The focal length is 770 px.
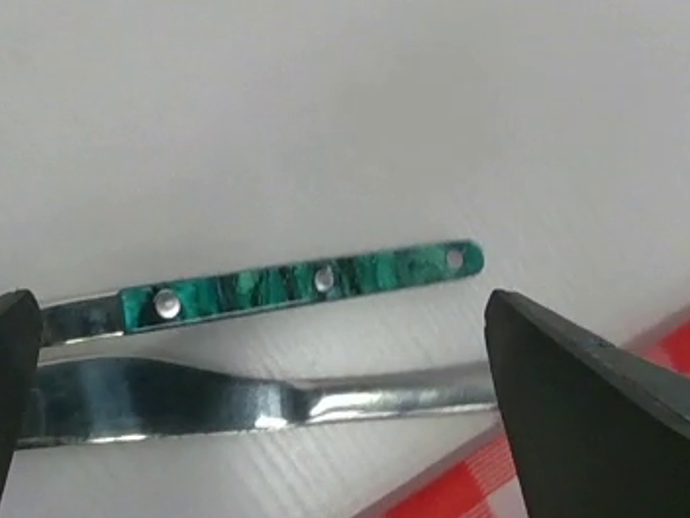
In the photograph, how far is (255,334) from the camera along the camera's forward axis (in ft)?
0.715

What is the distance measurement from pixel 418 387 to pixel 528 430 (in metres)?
0.106

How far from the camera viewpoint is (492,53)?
0.914 ft

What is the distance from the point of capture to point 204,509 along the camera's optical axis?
203mm

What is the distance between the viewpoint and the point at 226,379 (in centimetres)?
21.1

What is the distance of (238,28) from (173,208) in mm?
63

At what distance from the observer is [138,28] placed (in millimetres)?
222

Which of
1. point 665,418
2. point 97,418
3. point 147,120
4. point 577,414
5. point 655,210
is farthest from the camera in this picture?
point 655,210

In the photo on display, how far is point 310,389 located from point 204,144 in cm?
7.7

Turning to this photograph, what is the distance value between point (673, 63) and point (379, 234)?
0.518 ft

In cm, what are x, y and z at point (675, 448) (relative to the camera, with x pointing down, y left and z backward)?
(2.0, -3.4, -8.6)

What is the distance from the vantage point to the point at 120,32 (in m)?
0.219

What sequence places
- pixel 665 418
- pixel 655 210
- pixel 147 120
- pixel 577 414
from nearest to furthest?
pixel 665 418, pixel 577 414, pixel 147 120, pixel 655 210

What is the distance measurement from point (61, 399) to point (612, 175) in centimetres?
20.6

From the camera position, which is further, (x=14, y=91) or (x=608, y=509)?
(x=14, y=91)

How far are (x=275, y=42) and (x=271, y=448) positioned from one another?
123 mm

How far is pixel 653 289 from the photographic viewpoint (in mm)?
287

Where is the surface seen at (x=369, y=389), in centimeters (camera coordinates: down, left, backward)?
(3.8, -0.6, -23.0)

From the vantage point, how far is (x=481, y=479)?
23.1 cm

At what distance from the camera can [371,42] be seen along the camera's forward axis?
25.7cm

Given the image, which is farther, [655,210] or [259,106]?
[655,210]

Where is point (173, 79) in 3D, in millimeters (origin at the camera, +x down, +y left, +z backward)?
(-53, 52, -223)

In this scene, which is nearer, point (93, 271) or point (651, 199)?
point (93, 271)
